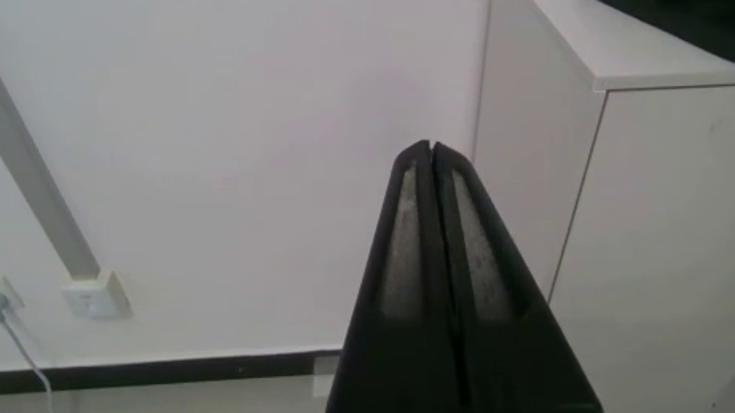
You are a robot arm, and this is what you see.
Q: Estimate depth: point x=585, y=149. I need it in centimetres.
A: 29.6
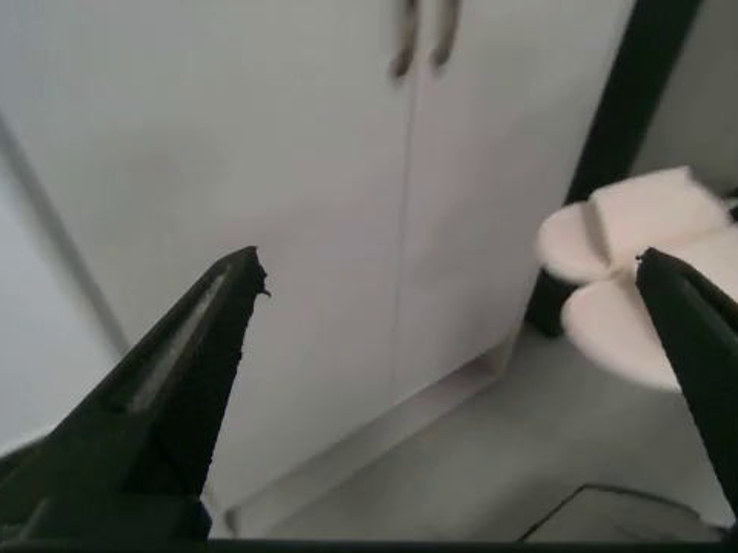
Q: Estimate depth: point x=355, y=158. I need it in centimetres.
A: 29.4
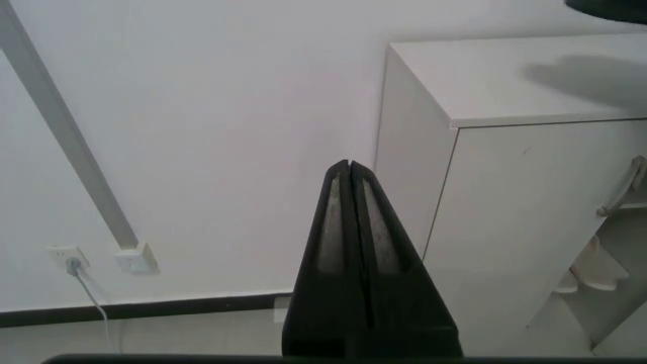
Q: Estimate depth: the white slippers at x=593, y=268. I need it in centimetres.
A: 57.3
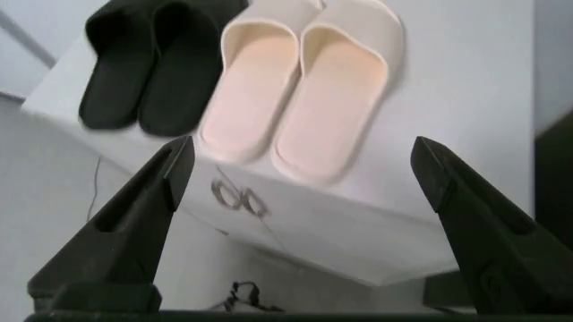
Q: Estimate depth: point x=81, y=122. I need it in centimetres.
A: 36.9
